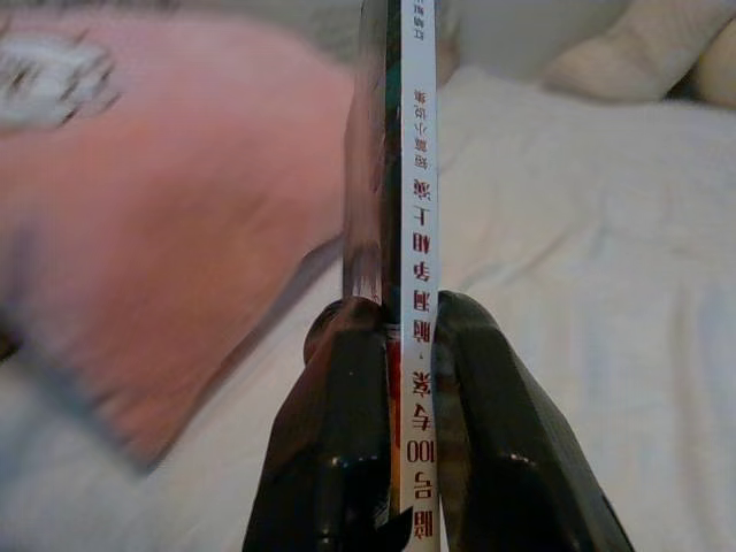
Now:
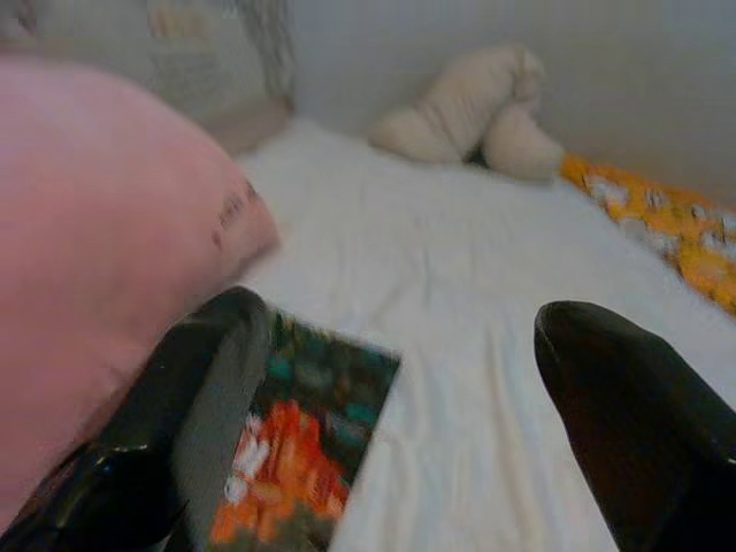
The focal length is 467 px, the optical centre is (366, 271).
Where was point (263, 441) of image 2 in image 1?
hidden
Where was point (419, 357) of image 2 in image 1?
[579, 315]
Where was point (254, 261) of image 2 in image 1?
hidden
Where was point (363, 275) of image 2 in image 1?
[520, 223]
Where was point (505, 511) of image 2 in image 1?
[685, 518]
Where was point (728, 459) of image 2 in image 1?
on the gripper
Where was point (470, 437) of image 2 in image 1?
[641, 417]
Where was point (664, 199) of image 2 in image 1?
out of view
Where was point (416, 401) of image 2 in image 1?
[570, 366]
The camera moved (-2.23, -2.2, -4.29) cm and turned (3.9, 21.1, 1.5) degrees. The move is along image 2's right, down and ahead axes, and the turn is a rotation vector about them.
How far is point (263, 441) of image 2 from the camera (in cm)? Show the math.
Match in image 1: hidden, so can't triangulate
Depth by eye ≈ 29.4 cm
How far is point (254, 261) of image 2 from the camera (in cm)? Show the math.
Match in image 1: hidden, so can't triangulate
Depth by eye ≈ 50.5 cm
